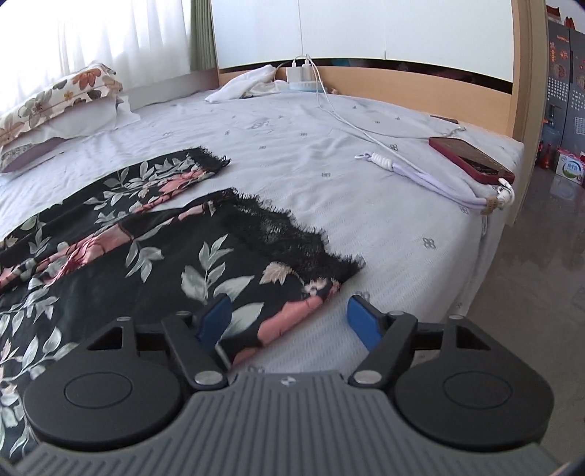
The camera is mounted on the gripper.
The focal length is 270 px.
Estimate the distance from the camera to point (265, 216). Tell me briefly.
Looks like 10.0 inches.
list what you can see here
A bed with a pale sheet, a black leaf-print blanket, a floral pillow, a dark red phone, a white cable, a curtain and the black gripper fingers.
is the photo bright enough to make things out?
Yes, it's well lit, with daylight coming from the window side.
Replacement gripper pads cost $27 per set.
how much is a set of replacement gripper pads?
$27 per set
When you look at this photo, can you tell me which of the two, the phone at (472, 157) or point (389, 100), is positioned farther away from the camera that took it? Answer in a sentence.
Point (389, 100) is deeper.
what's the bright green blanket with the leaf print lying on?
It's black, not green, and it's on a bed.
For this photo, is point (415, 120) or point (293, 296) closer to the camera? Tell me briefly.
Point (293, 296), I think.
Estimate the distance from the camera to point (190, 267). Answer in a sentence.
I'd say 8.1 inches.
